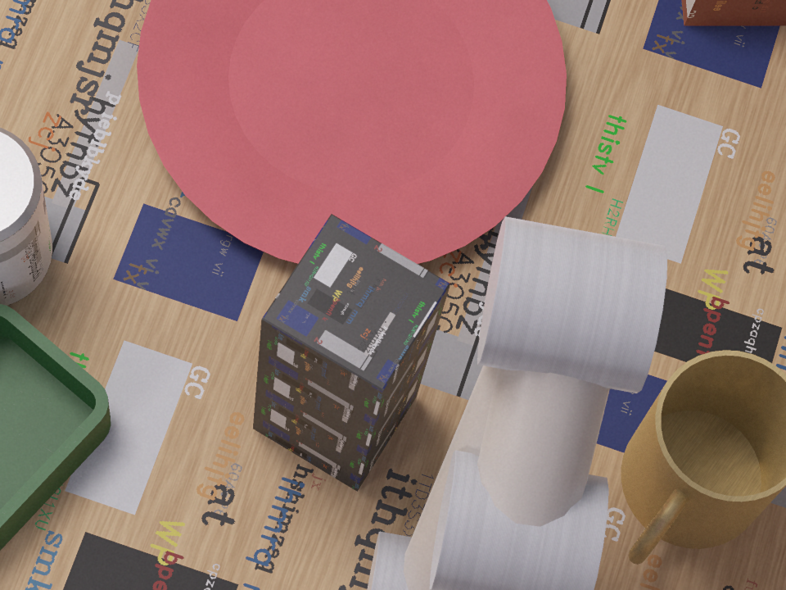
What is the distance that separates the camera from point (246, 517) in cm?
133.8

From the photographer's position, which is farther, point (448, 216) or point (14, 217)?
point (448, 216)

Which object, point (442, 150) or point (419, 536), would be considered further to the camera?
point (442, 150)

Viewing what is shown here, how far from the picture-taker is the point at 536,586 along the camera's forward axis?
3.724 ft

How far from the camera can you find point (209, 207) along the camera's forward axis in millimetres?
1382

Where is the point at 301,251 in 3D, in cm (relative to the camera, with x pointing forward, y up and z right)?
(137.8, 2.6, -5.4)

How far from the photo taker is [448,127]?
1.427m

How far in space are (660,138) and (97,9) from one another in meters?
0.359

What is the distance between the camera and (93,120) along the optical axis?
141.4 centimetres

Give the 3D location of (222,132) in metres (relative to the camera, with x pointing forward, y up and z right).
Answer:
(1.410, 0.099, -0.104)

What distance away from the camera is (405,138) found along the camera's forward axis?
1.422m

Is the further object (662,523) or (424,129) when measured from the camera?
(424,129)

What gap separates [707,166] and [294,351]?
0.366 metres

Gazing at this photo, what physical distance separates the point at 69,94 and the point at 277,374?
0.922 ft

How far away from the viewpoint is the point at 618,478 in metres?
1.364

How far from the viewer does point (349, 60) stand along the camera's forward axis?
56.57 inches

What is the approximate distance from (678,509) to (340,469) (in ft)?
0.648

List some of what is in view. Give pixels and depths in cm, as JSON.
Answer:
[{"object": "mug", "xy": [712, 448], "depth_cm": 137.1}]
